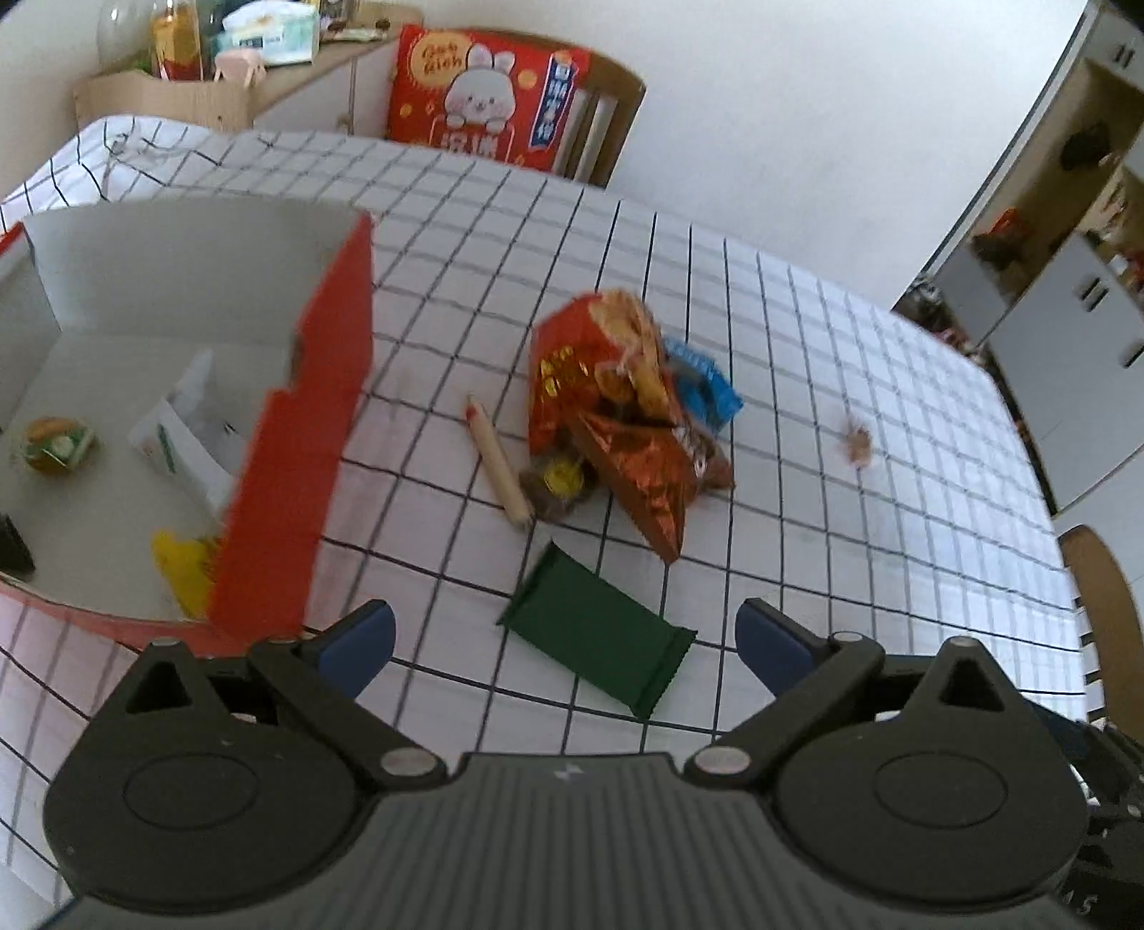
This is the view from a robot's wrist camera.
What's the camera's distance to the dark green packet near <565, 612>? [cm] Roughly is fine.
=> About 25 cm.
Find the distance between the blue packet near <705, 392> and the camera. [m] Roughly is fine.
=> About 0.32 m.
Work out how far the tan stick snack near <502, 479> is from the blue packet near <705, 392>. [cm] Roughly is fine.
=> About 14 cm.
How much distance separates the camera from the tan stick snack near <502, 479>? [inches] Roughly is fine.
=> About 11 in.
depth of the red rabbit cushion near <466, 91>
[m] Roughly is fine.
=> About 0.76 m.
